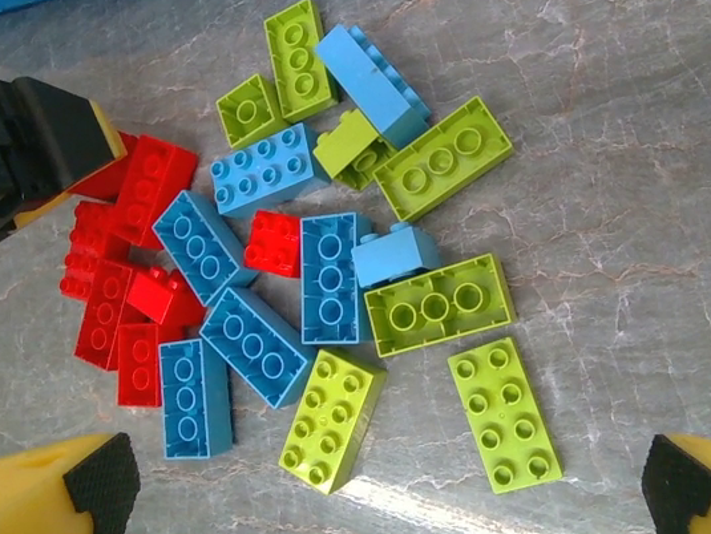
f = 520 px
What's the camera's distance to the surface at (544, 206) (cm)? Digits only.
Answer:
23.7
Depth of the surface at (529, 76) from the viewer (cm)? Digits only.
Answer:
24.6
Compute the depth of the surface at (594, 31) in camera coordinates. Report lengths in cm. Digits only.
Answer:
23.4
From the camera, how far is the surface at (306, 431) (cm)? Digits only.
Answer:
26.0
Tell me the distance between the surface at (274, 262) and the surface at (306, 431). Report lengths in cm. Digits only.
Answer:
8.7
